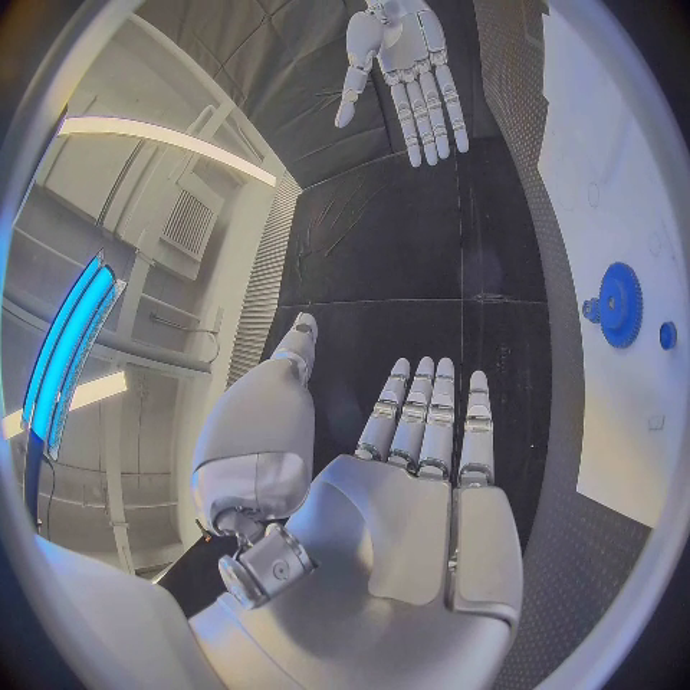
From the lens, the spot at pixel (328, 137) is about 0.92 m away.
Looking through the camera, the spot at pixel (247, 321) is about 1.22 m away.
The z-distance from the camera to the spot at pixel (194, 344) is 1.49 m.
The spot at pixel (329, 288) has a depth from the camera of 0.94 m.
